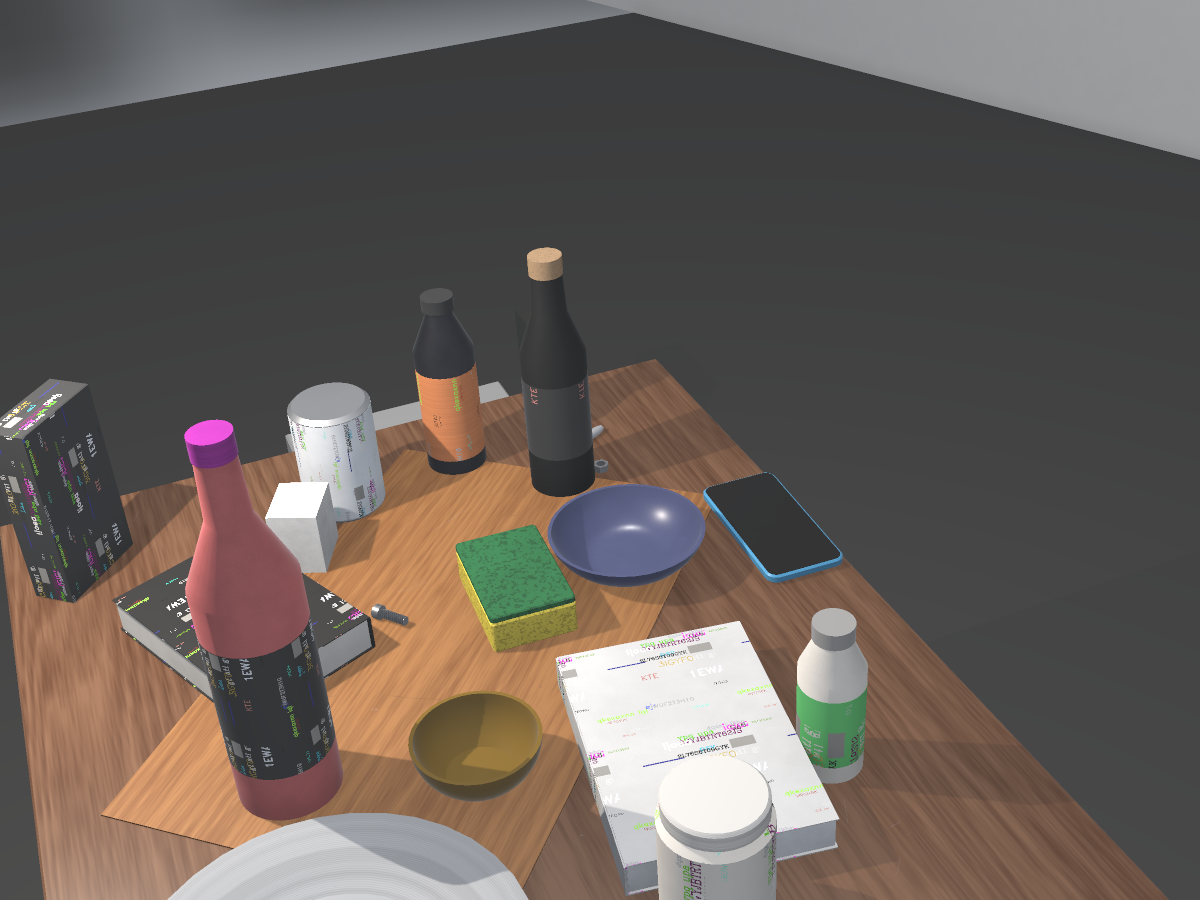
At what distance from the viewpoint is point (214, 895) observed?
0.981 metres

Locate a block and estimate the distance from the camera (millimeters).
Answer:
(305, 523), 1271 millimeters

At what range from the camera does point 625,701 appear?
109.8 cm

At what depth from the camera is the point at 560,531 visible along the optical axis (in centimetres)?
128.9

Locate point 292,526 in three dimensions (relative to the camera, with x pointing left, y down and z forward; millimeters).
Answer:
(263, 65, 1274)

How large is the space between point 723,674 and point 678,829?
26.8 centimetres

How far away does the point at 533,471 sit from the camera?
1379mm

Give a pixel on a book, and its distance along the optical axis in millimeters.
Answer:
(679, 720), 1078 millimeters

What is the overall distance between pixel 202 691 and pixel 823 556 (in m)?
0.520

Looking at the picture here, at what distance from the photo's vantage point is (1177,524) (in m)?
2.858

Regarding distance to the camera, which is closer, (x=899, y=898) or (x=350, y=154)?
(x=899, y=898)

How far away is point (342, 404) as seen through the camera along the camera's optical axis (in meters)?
1.323

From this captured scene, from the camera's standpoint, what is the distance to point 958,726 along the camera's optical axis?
3.599 ft

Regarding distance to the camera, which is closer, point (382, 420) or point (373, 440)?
point (373, 440)

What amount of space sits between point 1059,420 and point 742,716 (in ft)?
7.562

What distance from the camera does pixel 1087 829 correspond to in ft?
3.305

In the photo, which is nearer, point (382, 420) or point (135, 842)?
point (135, 842)

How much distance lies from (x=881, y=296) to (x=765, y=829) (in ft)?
9.774

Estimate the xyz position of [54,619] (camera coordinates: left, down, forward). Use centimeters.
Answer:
(46.4, 14.4, 126.8)
